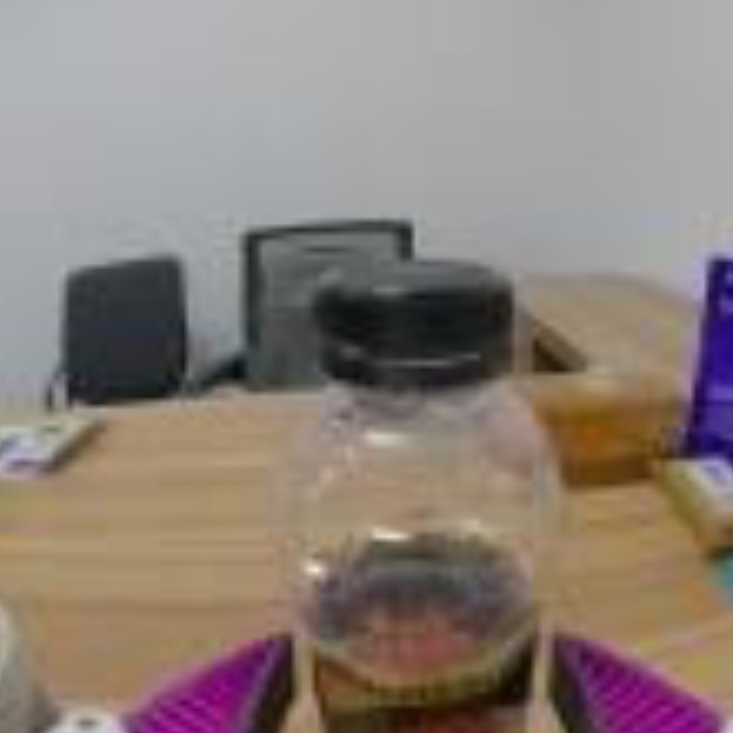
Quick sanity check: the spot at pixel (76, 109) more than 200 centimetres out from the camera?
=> No.
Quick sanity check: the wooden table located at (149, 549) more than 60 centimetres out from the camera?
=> No.
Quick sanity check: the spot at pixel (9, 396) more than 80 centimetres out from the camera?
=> Yes.
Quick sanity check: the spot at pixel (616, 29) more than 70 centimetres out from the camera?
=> Yes.
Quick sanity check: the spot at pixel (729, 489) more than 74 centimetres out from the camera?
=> No.
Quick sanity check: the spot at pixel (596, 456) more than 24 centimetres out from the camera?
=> Yes.
